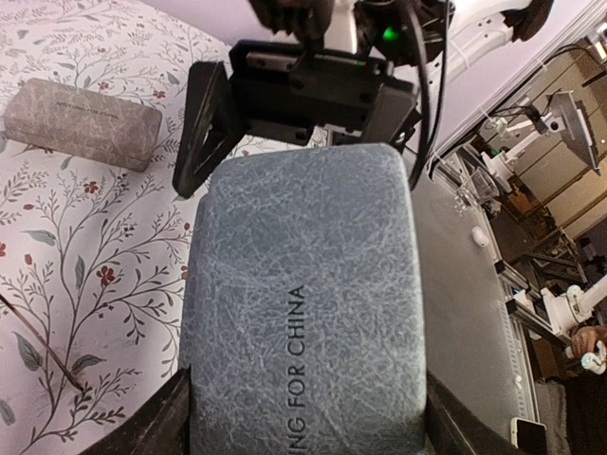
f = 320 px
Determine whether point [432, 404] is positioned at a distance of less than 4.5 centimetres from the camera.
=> No
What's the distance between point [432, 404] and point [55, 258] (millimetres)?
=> Roughly 261 millimetres.
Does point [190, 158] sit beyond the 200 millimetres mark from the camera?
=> No
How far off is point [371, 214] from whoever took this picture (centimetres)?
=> Looks like 8.9 centimetres.
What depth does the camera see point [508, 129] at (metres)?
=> Somewhere near 1.034 metres.
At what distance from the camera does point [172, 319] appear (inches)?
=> It's about 9.2 inches away.
